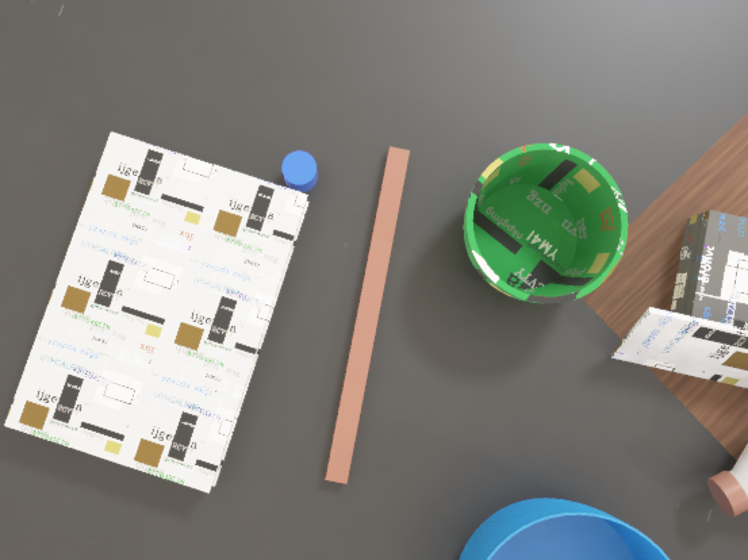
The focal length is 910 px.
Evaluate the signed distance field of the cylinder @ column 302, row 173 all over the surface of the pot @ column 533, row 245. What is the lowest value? 11 cm
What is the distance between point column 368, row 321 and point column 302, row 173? 12 cm
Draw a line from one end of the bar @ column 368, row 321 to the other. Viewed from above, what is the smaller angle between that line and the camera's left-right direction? 79°
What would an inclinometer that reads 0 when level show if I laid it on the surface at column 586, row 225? 79°
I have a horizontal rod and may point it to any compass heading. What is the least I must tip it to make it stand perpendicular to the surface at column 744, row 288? 90°
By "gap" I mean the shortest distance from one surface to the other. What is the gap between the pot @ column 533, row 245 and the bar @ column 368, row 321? 5 cm
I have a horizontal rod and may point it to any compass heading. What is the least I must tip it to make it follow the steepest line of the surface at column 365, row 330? 0°
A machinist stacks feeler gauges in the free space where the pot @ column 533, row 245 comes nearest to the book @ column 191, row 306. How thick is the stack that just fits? 12 cm
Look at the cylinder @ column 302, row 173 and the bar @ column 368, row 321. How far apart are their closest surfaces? 5 cm
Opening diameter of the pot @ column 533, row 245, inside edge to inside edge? 10 cm
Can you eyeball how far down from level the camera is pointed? 85°
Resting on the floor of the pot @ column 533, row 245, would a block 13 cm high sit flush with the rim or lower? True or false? false
